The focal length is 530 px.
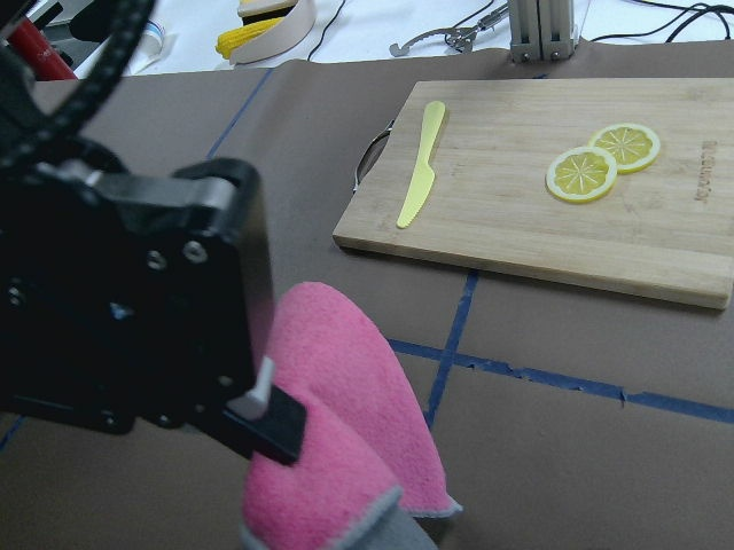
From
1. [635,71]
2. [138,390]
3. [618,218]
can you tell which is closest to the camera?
[138,390]

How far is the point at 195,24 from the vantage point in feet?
3.844

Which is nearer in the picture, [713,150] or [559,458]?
[559,458]

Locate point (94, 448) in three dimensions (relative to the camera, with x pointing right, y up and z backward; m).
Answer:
(-0.243, -0.156, -0.471)

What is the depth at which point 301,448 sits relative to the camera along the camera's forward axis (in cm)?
19.2

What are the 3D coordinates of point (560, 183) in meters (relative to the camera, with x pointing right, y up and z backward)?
(0.166, 0.077, -0.459)

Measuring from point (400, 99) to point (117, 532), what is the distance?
0.525 metres

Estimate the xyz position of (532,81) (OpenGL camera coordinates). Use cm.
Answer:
(17.3, 20.1, -55.7)

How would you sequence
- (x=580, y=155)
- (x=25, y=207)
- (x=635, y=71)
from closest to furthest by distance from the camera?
(x=25, y=207) → (x=580, y=155) → (x=635, y=71)

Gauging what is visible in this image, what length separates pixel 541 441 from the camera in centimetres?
35.7

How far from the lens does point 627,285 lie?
39.4 cm

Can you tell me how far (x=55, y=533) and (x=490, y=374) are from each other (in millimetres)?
375

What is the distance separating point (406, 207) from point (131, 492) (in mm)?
341

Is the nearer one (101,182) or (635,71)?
(101,182)

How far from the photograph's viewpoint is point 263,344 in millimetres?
156

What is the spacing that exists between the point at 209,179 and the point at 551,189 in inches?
15.39

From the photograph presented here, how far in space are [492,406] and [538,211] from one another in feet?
0.572

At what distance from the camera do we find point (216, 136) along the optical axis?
28.30 inches

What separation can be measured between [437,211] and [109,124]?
620mm

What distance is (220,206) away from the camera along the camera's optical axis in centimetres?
12.2

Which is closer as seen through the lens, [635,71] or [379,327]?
[379,327]

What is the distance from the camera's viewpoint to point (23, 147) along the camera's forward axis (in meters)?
0.109

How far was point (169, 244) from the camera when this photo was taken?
0.122 meters
